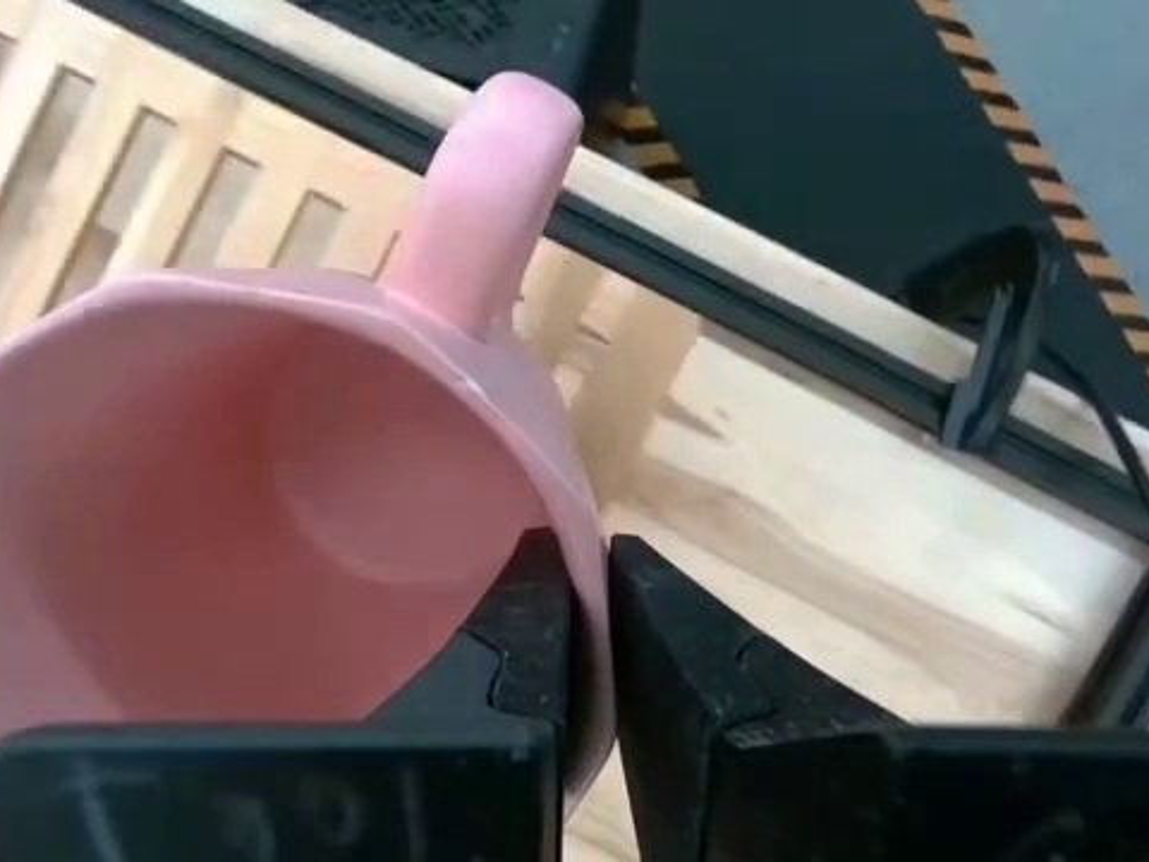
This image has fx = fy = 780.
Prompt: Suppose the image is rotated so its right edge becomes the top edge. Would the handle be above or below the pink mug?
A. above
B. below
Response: A

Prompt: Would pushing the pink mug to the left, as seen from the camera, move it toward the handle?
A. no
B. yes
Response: A

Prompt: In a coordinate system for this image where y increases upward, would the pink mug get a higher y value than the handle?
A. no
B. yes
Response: A

